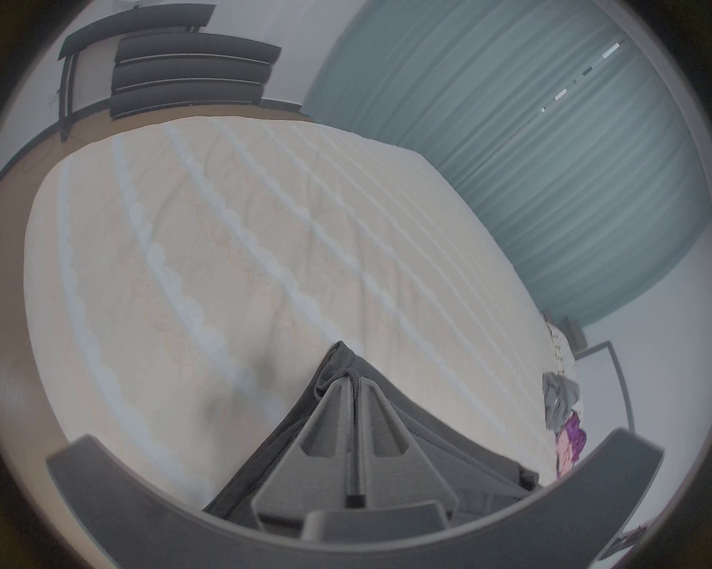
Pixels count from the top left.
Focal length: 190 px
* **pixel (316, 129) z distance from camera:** 14.5 inches
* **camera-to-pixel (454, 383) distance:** 8.6 inches
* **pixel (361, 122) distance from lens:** 51.6 inches
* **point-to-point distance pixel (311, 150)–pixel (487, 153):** 53.8 inches
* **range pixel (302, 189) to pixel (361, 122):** 64.5 inches
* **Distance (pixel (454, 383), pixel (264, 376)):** 8.9 inches
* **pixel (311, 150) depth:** 11.8 inches
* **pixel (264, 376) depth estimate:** 4.7 inches
